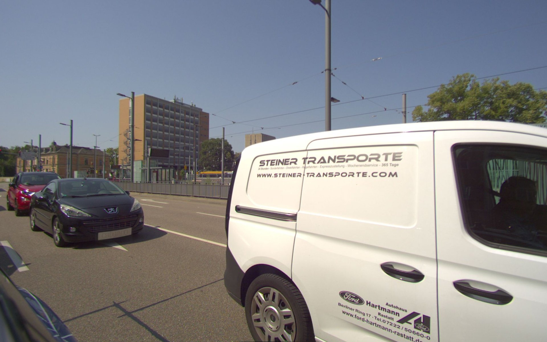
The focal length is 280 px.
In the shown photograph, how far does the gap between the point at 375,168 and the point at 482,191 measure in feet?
1.79

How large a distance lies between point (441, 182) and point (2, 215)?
14.3 m

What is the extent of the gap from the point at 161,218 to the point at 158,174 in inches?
1447

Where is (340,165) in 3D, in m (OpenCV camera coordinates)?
(0.51, -0.03, 2.01)

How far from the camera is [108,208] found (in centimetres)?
590

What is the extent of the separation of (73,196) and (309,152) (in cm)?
624

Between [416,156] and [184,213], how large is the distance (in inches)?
440

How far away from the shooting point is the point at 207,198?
18017 millimetres

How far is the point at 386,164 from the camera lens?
1708mm

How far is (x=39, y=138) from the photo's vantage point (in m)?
52.1

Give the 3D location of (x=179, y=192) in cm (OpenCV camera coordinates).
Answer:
(-618, 147, 1950)

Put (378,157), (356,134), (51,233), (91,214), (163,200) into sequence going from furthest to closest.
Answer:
(163,200) → (51,233) → (91,214) → (356,134) → (378,157)

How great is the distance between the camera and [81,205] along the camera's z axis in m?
5.82

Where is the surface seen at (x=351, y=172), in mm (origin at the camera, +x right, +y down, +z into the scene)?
(536, 17, 1859)

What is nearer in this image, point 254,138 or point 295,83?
point 295,83

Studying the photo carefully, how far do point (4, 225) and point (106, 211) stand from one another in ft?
17.6

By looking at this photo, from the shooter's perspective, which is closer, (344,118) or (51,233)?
(344,118)

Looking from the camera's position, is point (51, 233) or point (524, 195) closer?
point (524, 195)

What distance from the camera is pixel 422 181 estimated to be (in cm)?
155

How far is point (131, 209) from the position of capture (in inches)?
260

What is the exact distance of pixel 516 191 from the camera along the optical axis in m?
1.40

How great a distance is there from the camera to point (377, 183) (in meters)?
1.69

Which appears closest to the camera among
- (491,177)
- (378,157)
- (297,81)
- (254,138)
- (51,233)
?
(491,177)
